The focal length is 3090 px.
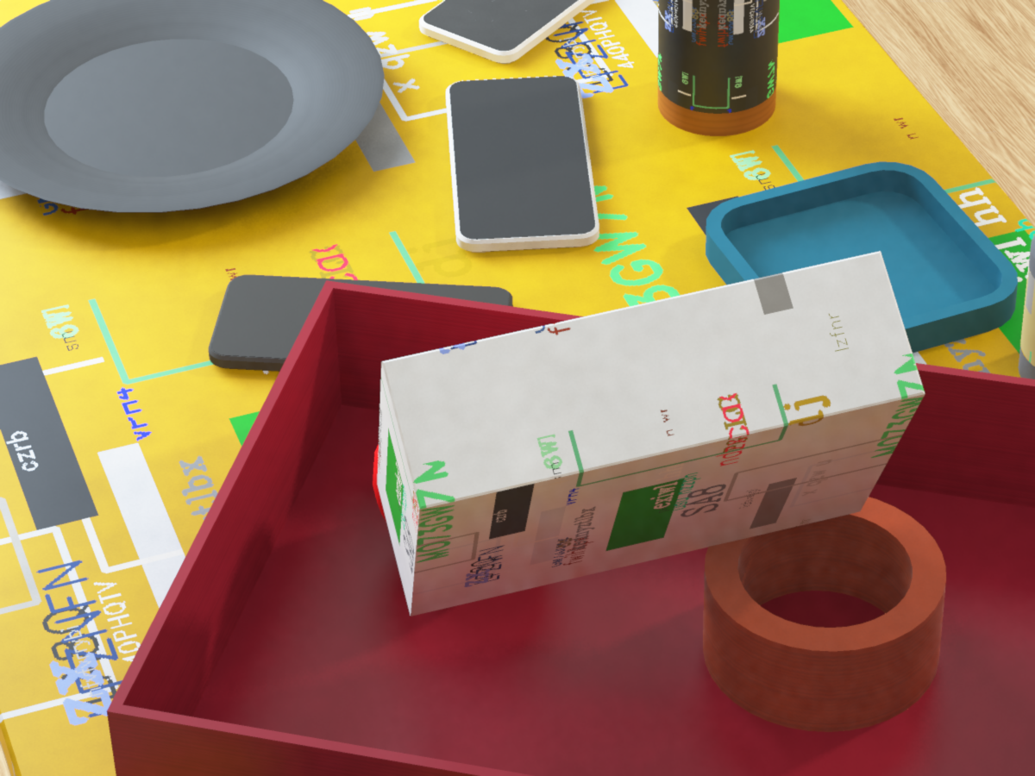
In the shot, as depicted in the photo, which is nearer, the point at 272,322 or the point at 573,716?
the point at 573,716

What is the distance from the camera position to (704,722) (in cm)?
134.3

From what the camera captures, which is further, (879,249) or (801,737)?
(879,249)

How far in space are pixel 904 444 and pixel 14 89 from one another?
0.580 metres

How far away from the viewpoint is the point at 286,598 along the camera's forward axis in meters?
1.411

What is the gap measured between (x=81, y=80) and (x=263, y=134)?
0.399 ft

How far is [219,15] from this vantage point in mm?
1792

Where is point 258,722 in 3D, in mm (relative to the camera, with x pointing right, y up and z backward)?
(-113, -146, -1349)

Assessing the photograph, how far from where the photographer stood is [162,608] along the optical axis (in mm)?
1302

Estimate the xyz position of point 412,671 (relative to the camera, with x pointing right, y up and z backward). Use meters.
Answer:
(-0.047, -0.126, -1.372)

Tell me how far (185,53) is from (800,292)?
2.104 feet

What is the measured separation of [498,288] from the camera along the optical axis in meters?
1.584

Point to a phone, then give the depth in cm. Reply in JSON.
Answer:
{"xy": [520, 165], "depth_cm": 167.0}

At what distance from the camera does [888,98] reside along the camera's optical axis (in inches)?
68.02

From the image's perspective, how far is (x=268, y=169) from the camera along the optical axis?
166.4 centimetres

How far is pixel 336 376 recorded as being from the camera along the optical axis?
59.22 inches

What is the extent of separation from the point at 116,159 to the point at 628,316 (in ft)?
1.790

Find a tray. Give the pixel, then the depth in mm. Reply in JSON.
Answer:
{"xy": [867, 217], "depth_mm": 1634}

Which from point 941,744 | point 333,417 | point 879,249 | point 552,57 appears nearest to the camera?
point 941,744
